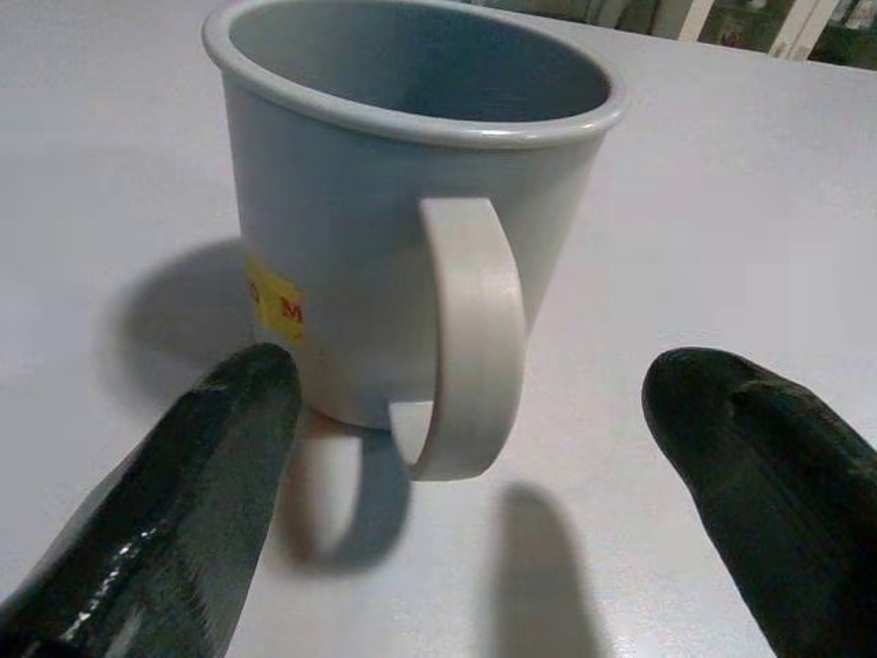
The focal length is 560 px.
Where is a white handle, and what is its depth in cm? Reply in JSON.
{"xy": [448, 437], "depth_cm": 8.4}
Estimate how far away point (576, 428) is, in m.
0.151
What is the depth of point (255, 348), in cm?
9.1
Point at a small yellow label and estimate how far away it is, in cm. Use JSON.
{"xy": [276, 295], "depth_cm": 11.9}
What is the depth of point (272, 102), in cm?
9.0
